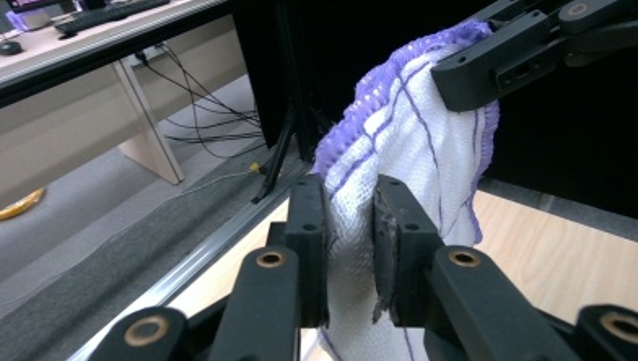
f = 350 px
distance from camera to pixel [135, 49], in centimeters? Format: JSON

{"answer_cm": 93}

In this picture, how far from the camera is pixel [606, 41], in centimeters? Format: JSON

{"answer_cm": 11}

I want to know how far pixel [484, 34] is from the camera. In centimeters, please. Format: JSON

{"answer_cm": 13}

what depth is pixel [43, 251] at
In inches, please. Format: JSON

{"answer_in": 57}

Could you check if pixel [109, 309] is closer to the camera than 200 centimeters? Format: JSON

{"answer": true}

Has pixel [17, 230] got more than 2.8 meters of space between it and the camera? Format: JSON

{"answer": false}

